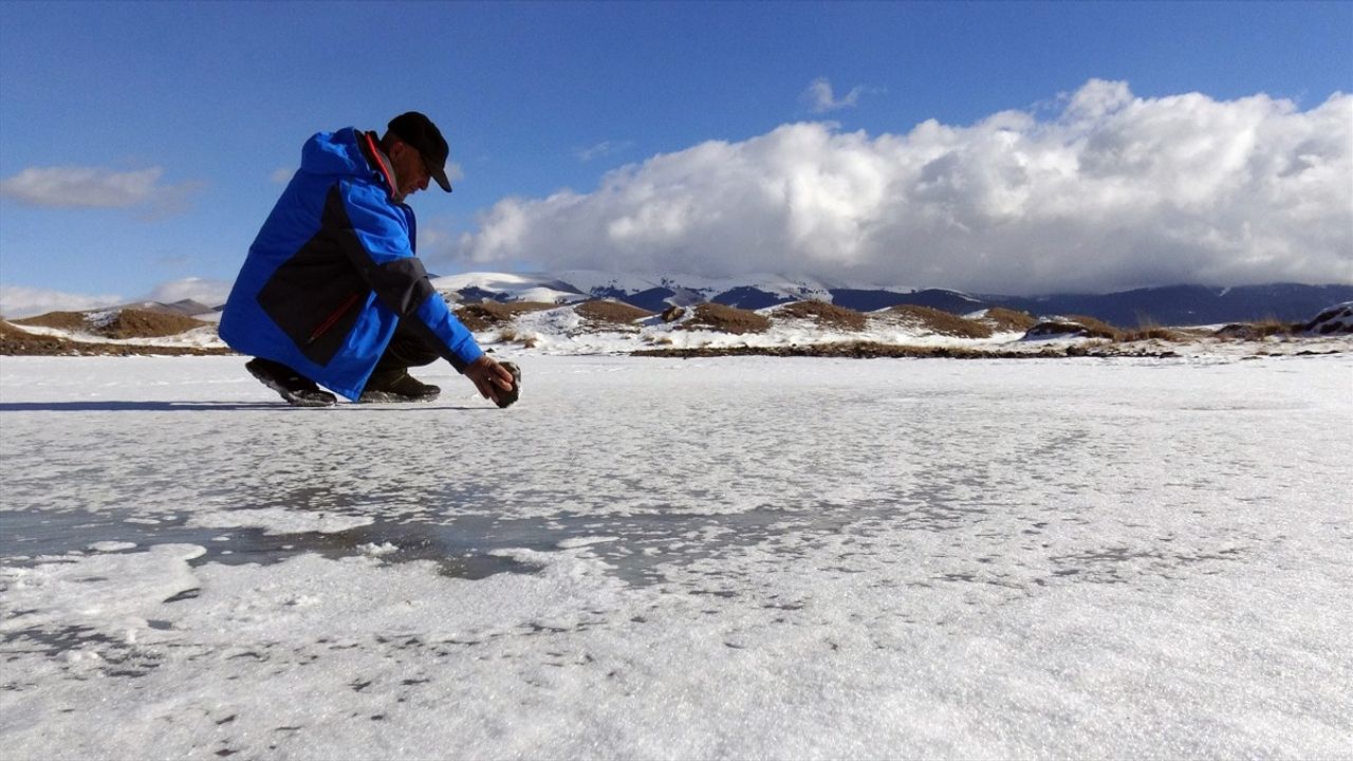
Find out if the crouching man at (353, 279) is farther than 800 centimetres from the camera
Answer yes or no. no
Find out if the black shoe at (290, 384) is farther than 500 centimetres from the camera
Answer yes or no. no
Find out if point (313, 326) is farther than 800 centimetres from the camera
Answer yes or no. no
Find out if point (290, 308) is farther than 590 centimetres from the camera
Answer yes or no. no
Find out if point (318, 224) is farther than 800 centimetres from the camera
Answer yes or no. no
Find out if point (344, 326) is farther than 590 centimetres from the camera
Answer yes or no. no
